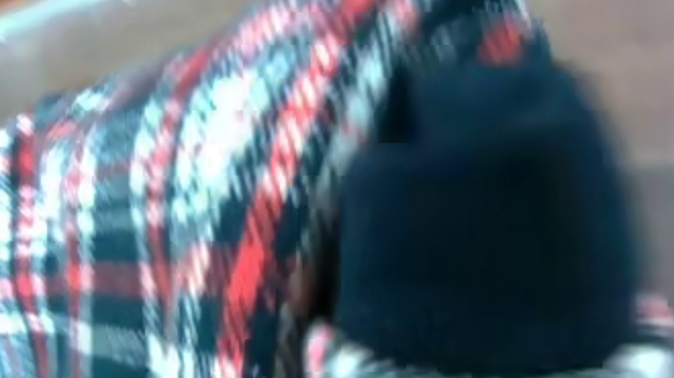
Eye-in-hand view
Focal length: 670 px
Give me the depth of the spot at pixel x=534, y=184.
(A) 0.010 meters (B) 0.020 meters (C) 0.083 meters (D) 0.041 meters
Answer: (C)
Estimate, in the real 3D scene, the distance from the spot at pixel x=534, y=184 to the spot at pixel x=72, y=195.
(A) 0.027 meters (B) 0.056 meters (C) 0.114 meters
Answer: (C)
If I'm looking through this camera, how far away is the spot at pixel x=370, y=125?
(A) 0.055 meters (B) 0.097 meters
Answer: (B)
